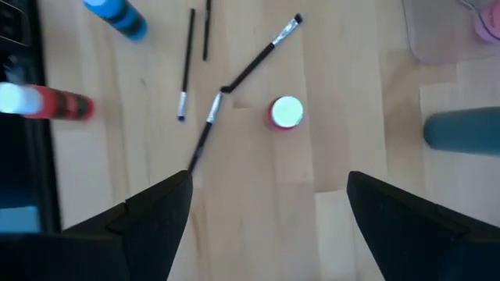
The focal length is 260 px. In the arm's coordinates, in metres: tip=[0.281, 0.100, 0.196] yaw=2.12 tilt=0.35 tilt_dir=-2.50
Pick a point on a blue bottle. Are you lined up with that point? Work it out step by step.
Blue bottle: at (462, 131)
Where the gripper would land: (263, 152)
Offset right in the image ≈ 0.203 m
Offset up in the image ≈ 0.026 m
Image right, in the arm's axes = (cos(yaw), sin(yaw)) = (cos(2.12), sin(2.12)) = (-0.522, 0.853)
Image up, in the arm's axes = (-sin(yaw), cos(yaw)) = (-0.853, -0.522)
Move = offset right × image right + offset up × image up = 0.203 × (-0.522, 0.853) + 0.026 × (-0.853, -0.522) = (-0.128, 0.160) m
Target = tip + move = (0.281, 0.100) + (-0.128, 0.160) = (0.153, 0.260) m
Length of the move = √((-0.128)² + 0.160²) = 0.205 m
Lined up (within 0.02 m)? 0.205 ≥ 0.02, so no
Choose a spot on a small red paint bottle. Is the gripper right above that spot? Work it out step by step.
Small red paint bottle: at (39, 101)
Where the gripper would land: (263, 152)
Offset right in the image ≈ -0.218 m
Offset up in the image ≈ 0.051 m
Image right, in the arm's axes = (cos(yaw), sin(yaw)) = (cos(2.12), sin(2.12)) = (-0.522, 0.853)
Image up, in the arm's axes = (-sin(yaw), cos(yaw)) = (-0.853, -0.522)
Move = offset right × image right + offset up × image up = -0.218 × (-0.522, 0.853) + 0.051 × (-0.853, -0.522) = (0.070, -0.213) m
Target = tip + move = (0.281, 0.100) + (0.070, -0.213) = (0.351, -0.113) m
Length of the move = √(0.070² + (-0.213)²) = 0.224 m
Lined up (within 0.02 m)? 0.224 ≥ 0.02, so no
